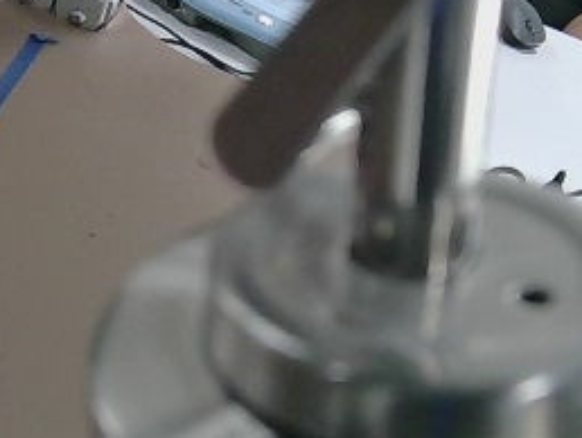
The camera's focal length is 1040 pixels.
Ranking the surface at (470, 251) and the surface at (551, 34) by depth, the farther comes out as the surface at (551, 34).
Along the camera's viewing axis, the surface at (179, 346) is 14.1 cm out.
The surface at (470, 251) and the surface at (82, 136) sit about 43.3 cm from each other.
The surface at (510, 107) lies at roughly 108.7 cm from the camera.
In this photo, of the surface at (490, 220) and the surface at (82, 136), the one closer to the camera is the surface at (490, 220).
